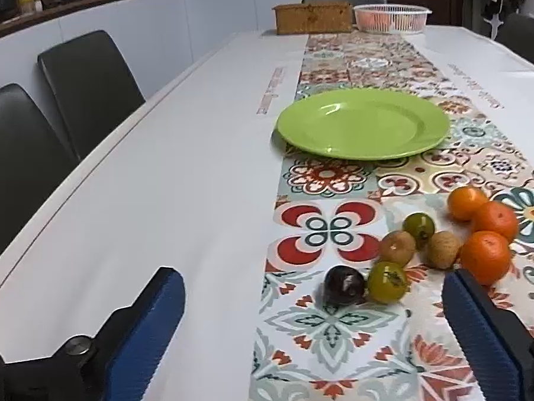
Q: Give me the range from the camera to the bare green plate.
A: Approx. 46.8 cm
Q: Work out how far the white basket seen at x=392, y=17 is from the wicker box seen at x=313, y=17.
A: Approx. 25.2 cm
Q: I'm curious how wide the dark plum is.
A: Approx. 2.7 cm
